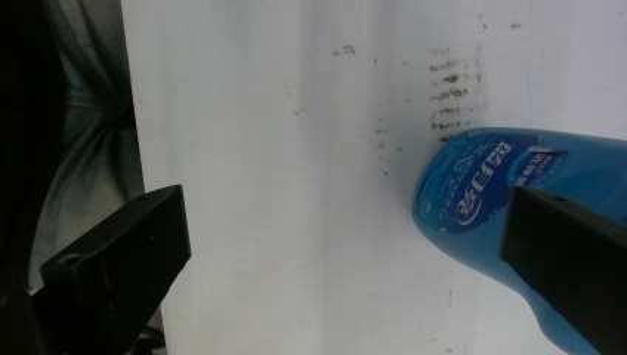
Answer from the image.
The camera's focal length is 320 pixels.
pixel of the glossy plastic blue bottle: column 481, row 185
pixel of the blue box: Not in frame
